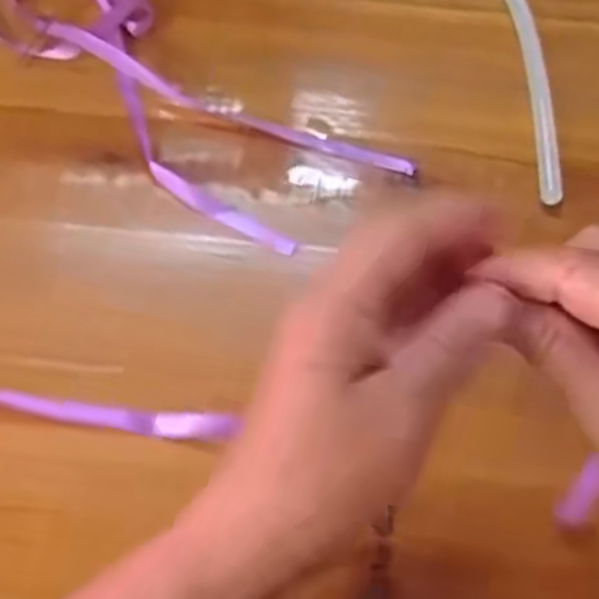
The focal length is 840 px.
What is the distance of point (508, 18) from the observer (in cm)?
54.7

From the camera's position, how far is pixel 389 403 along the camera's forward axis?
0.243 metres

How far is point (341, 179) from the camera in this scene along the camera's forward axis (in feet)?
1.535

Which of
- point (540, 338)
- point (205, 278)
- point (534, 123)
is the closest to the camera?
point (540, 338)

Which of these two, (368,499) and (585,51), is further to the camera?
(585,51)

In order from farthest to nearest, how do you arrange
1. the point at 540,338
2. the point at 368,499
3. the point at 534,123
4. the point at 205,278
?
the point at 534,123, the point at 205,278, the point at 540,338, the point at 368,499

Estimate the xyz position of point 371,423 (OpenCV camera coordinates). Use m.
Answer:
(0.021, 0.036, 0.240)

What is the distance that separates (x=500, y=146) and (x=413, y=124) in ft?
0.174

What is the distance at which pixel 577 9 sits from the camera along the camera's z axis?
21.99 inches

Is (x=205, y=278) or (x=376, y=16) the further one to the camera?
(x=376, y=16)

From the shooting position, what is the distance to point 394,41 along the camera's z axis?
21.46 inches

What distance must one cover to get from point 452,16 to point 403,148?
12.9 centimetres

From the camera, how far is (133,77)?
0.512 m

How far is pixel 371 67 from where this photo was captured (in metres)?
0.532

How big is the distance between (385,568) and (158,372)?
0.146m

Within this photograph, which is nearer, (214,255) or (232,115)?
(214,255)

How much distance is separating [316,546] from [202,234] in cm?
24.5

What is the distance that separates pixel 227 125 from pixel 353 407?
0.293 meters

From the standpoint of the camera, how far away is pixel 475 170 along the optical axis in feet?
1.563

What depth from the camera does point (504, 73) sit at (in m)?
0.520

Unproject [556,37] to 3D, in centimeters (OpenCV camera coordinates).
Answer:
(16.7, -17.0, 54.1)

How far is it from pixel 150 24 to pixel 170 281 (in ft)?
0.637

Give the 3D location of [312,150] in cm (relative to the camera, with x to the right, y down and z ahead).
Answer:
(0.8, -8.5, 48.4)
